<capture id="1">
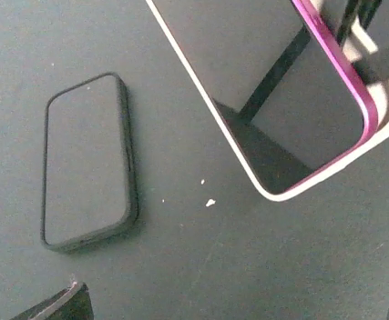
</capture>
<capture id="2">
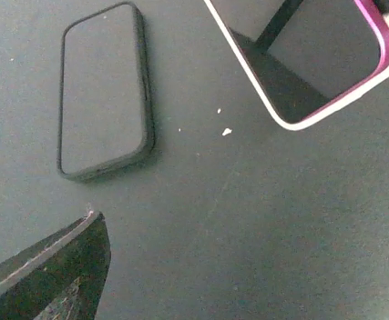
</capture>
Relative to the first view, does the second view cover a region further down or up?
Down.

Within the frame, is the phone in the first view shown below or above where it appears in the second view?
Below.

